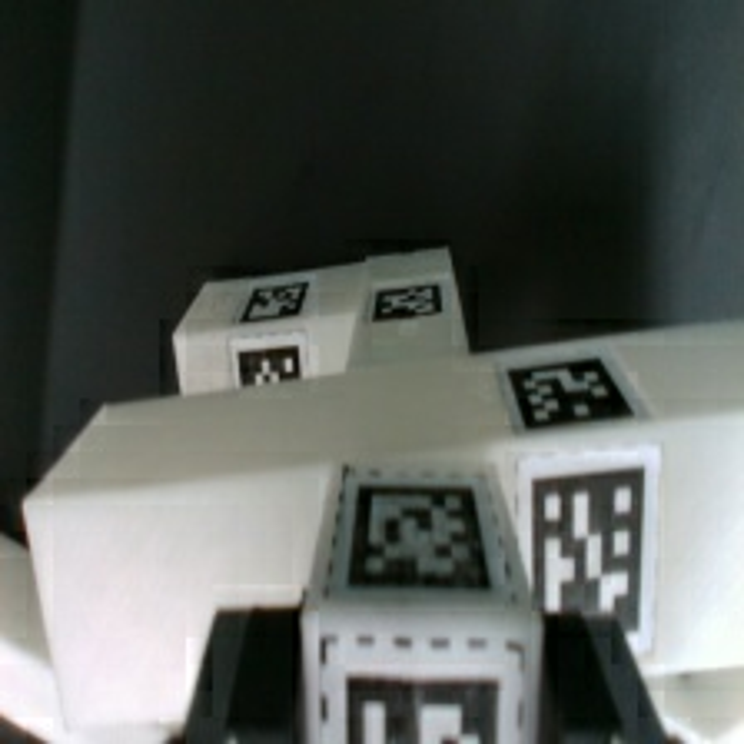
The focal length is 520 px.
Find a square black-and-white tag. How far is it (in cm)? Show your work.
Location: (586, 390)
Edge pixels: (511, 399), (623, 385)
Span in pixels = √((623 - 511)² + (399 - 385)²) = 113 px
True span ≈ 2.2 cm
Distance = focal length × true span / span in pixels = 520 × 2.2 / 113 = 10.1 cm
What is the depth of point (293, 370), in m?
0.170
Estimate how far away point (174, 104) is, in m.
0.186
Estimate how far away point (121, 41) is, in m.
0.184
